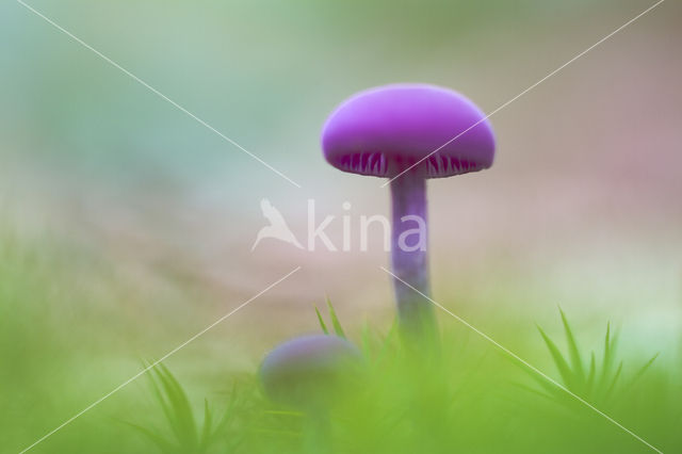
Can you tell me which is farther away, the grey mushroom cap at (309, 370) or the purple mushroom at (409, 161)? The purple mushroom
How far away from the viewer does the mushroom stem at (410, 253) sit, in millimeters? 125 mm
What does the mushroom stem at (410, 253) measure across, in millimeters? 6 mm
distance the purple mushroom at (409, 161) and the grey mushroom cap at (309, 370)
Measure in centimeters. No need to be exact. 4 cm
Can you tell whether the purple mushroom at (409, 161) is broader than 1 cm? Yes
